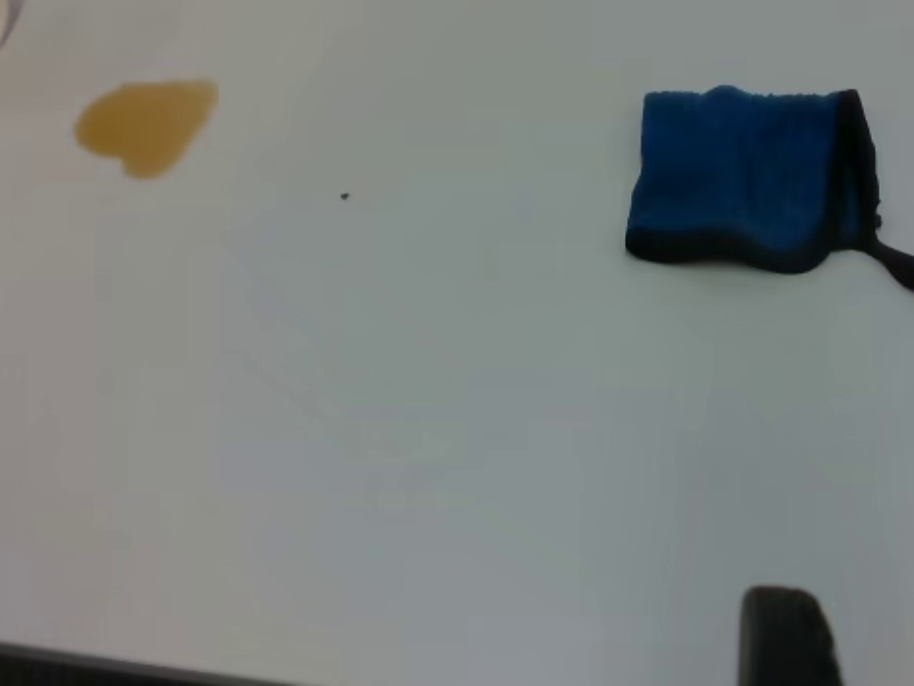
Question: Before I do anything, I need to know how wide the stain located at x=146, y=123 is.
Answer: roughly 6.4 cm

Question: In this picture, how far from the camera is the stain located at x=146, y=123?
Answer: roughly 62.1 cm

